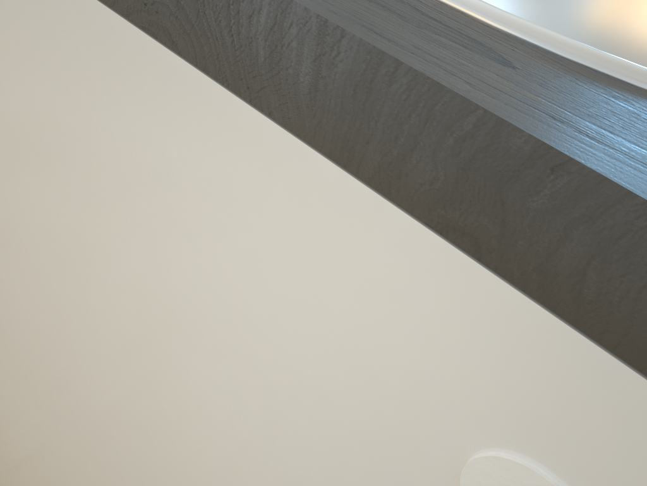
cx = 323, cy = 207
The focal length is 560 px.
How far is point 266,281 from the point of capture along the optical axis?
22cm

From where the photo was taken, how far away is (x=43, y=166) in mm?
314

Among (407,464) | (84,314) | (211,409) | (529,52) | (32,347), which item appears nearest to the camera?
(529,52)

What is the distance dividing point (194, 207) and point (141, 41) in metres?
0.07

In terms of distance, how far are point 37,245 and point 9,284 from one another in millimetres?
90

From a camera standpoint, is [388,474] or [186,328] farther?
[186,328]

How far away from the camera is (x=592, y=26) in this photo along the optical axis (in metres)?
0.51

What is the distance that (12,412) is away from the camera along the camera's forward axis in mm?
565

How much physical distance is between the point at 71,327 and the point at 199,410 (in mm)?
131

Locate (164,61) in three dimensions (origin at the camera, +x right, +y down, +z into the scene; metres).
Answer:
(-0.06, -0.06, 0.21)

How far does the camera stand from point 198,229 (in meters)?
0.24

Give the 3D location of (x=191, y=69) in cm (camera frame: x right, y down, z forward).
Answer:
(-5, -5, 21)

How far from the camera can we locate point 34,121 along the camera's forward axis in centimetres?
30

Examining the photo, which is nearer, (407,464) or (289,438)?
(407,464)

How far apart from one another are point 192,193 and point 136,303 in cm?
10

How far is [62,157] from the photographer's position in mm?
297

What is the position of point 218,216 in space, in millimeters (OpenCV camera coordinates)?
(-43, 4, 229)

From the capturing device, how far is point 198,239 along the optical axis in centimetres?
24

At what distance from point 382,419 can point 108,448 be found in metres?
0.29

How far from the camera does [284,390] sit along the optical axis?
244 millimetres

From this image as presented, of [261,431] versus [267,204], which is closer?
[267,204]

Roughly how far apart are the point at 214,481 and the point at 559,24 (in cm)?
48

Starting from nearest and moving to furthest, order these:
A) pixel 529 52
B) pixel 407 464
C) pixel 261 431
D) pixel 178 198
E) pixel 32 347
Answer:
pixel 529 52 → pixel 407 464 → pixel 178 198 → pixel 261 431 → pixel 32 347
